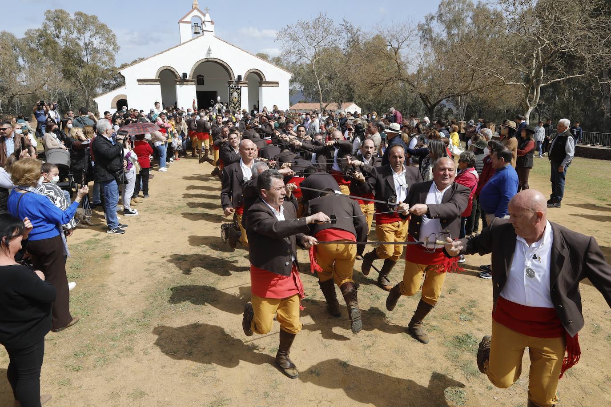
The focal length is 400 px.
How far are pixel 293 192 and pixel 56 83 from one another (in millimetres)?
49830

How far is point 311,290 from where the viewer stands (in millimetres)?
5691

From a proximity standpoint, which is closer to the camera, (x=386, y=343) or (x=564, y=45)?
(x=386, y=343)

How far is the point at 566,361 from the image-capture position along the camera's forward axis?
287cm

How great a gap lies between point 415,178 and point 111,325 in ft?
14.3

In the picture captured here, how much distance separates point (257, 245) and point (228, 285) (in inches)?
94.5

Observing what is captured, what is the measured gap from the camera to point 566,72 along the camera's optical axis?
88.1ft

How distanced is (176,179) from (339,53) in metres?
33.3

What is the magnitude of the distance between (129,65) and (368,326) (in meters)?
30.7

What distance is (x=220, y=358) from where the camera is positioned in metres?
4.19

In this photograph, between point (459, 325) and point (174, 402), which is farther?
point (459, 325)

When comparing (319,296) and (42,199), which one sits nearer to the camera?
(42,199)

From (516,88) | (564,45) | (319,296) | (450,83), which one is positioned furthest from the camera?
(516,88)

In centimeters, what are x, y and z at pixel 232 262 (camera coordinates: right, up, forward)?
(-123, -100, 670)

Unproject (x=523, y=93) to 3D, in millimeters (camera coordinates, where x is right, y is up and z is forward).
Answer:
(17782, 8936, 32312)

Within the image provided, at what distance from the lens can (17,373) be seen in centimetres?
317

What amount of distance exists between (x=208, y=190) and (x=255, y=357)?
8598 mm

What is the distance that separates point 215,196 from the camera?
11461mm

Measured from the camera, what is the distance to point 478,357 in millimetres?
3348

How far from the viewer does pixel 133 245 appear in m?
7.48

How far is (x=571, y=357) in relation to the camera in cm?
281

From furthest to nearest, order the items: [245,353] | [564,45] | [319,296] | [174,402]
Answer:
1. [564,45]
2. [319,296]
3. [245,353]
4. [174,402]

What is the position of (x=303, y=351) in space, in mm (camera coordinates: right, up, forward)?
(-17, -1609, 4301)
